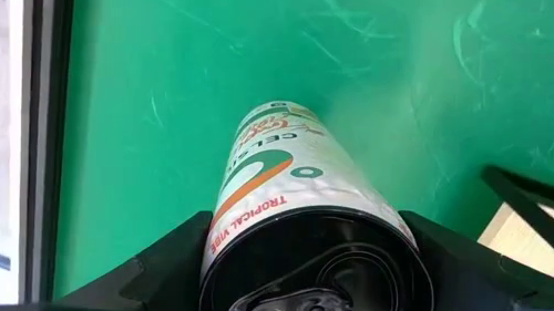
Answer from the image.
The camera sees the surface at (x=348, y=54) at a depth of 23 cm.
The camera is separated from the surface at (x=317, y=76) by 23 cm.
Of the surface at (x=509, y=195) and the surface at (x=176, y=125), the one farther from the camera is the surface at (x=176, y=125).
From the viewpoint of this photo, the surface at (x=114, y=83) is 25 cm away.
